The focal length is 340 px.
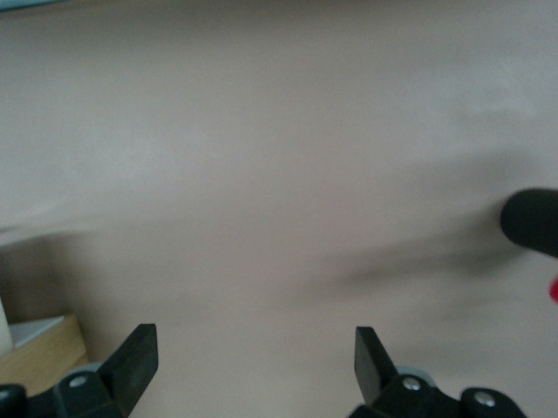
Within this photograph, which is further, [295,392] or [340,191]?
[295,392]

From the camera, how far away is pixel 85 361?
24.43 inches

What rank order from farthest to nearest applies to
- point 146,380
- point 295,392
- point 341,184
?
point 295,392 → point 341,184 → point 146,380

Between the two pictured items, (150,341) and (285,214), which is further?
(285,214)

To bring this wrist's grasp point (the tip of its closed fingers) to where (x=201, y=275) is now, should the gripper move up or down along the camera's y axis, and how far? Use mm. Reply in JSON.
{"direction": "down", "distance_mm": 56}

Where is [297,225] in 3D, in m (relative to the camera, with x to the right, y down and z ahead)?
(0.028, 0.026, 0.574)

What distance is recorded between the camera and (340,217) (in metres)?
0.568

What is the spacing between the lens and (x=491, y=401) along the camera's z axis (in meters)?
0.094

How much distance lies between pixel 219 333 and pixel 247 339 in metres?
0.052

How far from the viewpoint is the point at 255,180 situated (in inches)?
22.42

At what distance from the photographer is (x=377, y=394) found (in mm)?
117

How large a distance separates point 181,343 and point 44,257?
0.977ft

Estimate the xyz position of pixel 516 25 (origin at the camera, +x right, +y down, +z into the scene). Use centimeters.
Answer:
(36.1, -28.4, 51.3)

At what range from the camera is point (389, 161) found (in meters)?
0.551

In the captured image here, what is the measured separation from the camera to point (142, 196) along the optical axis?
1.923ft

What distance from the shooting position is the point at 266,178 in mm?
568

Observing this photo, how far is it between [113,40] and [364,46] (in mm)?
413

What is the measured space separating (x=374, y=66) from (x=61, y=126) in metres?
0.540

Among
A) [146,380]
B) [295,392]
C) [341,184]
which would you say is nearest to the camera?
[146,380]

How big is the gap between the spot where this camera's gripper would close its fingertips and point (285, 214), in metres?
0.413

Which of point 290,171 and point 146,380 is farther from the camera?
point 290,171

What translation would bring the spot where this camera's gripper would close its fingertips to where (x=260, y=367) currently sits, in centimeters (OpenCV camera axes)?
(-2.7, 22.5, 44.6)

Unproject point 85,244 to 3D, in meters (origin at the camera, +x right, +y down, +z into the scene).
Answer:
(-0.352, 0.061, 0.604)

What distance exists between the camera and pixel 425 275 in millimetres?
570

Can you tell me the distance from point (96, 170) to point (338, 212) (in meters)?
0.427

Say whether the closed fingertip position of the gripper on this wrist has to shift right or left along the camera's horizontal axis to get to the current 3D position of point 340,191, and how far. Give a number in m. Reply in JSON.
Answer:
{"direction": "right", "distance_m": 0.109}

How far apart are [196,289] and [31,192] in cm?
34.4
